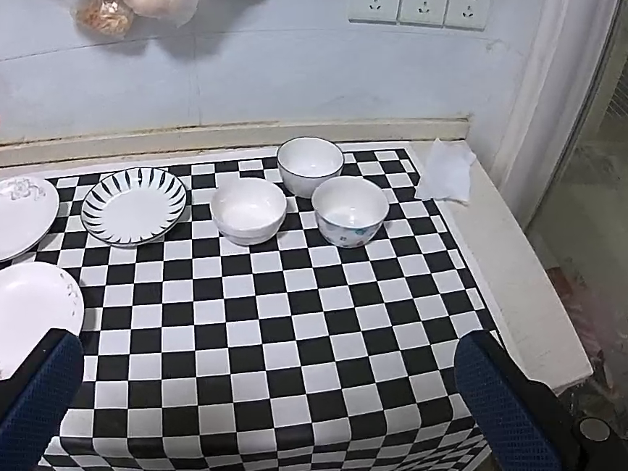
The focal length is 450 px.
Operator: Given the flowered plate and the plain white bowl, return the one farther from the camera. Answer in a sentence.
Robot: Of the two, the flowered plate and the plain white bowl, the farther is the plain white bowl.
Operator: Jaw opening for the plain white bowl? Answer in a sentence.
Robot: The span of the plain white bowl from edge to edge is 108 mm.
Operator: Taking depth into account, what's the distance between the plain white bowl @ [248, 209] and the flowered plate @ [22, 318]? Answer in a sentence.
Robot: distance from the plain white bowl to the flowered plate is roughly 364 mm
